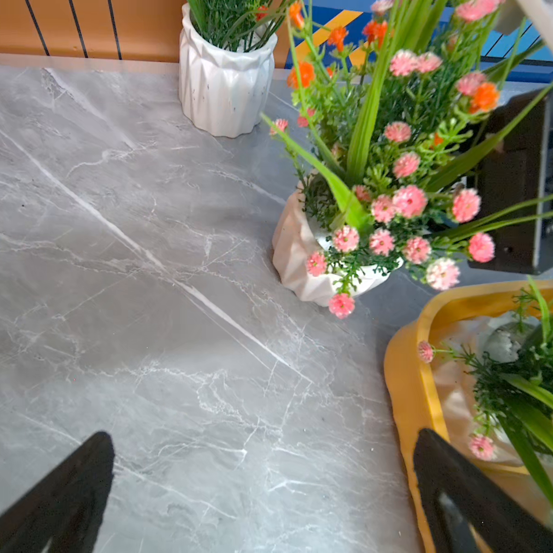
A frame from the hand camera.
> What move in the plane normal to the approach direction makes the tool tip face the potted gypsophila at pixel <227, 35> head-on (centimeters)? Tell me briefly.
About 3.0 cm to the left and 13.3 cm up.
> Tell me whether the jaws would still fall short of the potted gypsophila at pixel <227, 35> once pushed 49 cm along their axis. (yes/no)
No
> The white faceted pot at pixel <225, 79> closer than 15 cm to the fingertips? (yes/no)
No
